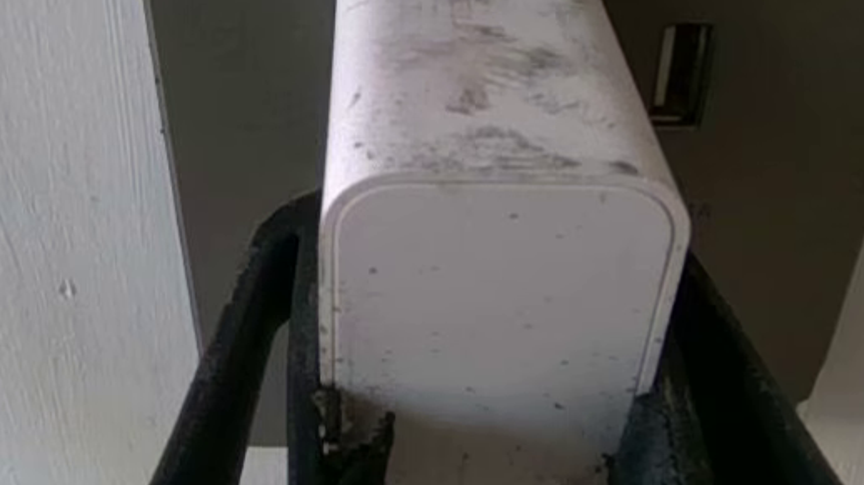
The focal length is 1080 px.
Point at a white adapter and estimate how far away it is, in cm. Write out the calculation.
Pixel: (506, 212)
Endpoints: (318, 277), (673, 289)
Apparent size = sqrt((673 - 318)^2 + (289 - 277)^2) = 355 px
True size: about 3.1 cm
Distance = focal length * true size / apparent size = 1080 * 3.1 / 355 = 9.4 cm
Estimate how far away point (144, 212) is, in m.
0.147
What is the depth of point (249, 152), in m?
0.129
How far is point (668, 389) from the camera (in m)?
0.095
